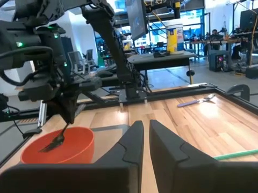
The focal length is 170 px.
**Distance, the bowl at [62, 153] to the purple handle at [196, 102]? Roughly is fine.**
20 inches.

**Which of pixel [219, 19] and the bowl at [62, 153] is at the greater distance from the camera?**
Pixel [219, 19].

**Depth to the purple handle at [196, 102], please. Roughly is fine.**
27 inches.

**Can you tell if pixel [233, 50] is closer to the camera than the fork at [57, 140]? True or false?**
False.

**How far away from the viewer does pixel [108, 118] sit? Roughly is fine.**
26 inches.

**Guess how far pixel [42, 61] is from the lens. Roughly is fine.**
13 inches.

